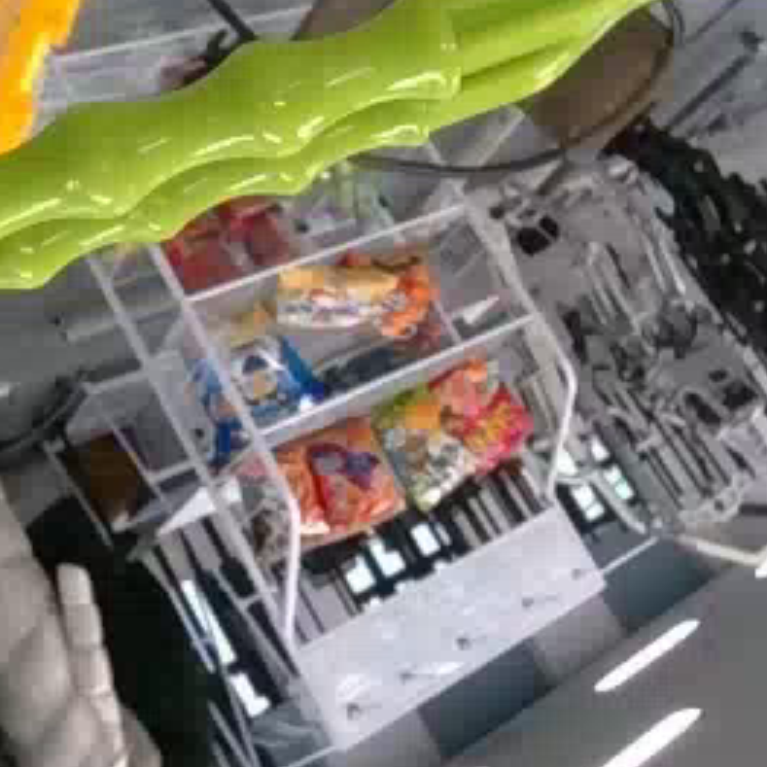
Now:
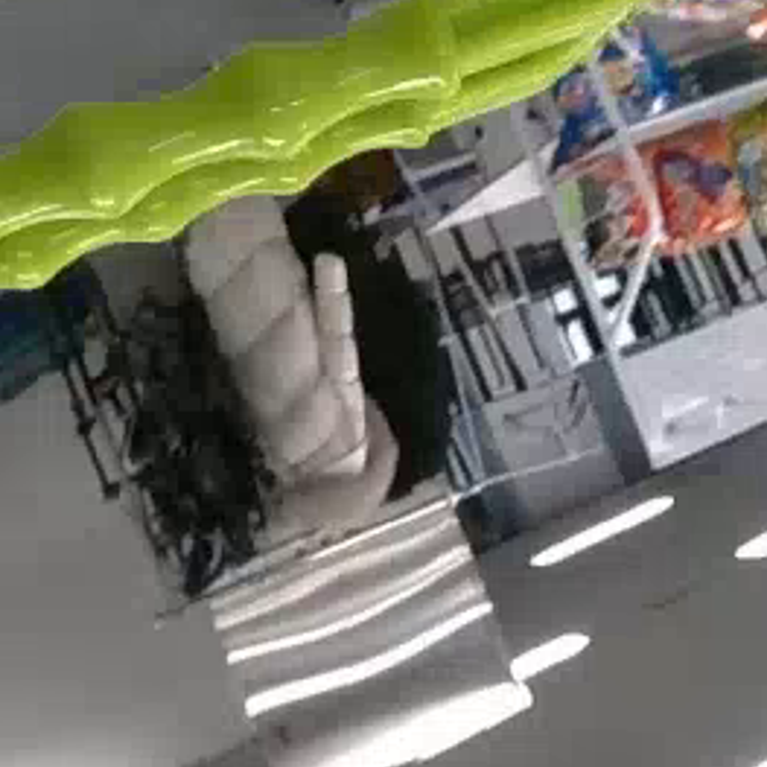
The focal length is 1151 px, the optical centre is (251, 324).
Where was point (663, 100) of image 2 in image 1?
[309, 400]
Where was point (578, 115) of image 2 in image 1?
[228, 424]
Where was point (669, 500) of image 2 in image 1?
out of view
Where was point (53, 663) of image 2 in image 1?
out of view
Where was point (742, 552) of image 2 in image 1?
out of view
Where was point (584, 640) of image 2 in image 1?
out of view
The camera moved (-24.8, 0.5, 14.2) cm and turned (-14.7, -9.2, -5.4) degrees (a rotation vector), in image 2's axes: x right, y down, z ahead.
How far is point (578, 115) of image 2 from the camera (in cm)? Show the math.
Same point in image 1: (228, 424)
Lens distortion: small
With the camera's turn undone = (228, 424) rotated by (14.7, 9.2, 5.4) degrees = (420, 132)
Shift in x = 420 - 578 = -158 px
Pixels from centre = 420 - 251 = 169 px
Depth = (focal length × move right - pixels from centre × move ahead) / shift = (1151 × (-24.8) - 169 × 14.2) / (-158) = (-28544.8 - 2399.8) / (-158) = -30944.6 / (-158) = 195.9 cm
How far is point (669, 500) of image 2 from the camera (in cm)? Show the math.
Same point in image 1: out of view, so can't triangulate
Estimated depth ≈ 866.4 cm
